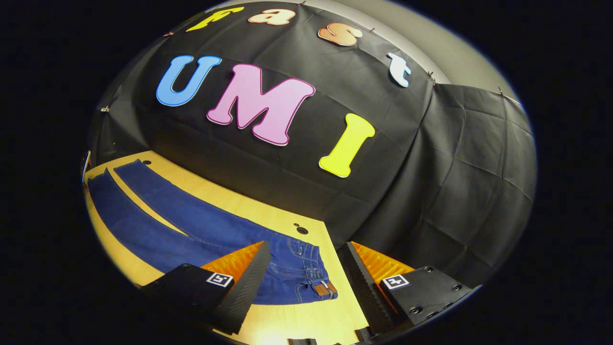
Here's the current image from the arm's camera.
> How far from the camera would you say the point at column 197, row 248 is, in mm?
281 millimetres
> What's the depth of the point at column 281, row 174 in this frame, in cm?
65.1 centimetres
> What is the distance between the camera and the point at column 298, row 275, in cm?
38.7 centimetres
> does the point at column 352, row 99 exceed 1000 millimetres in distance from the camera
No
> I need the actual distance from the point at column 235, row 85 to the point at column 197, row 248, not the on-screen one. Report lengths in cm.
63.7 centimetres
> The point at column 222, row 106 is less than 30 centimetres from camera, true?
No
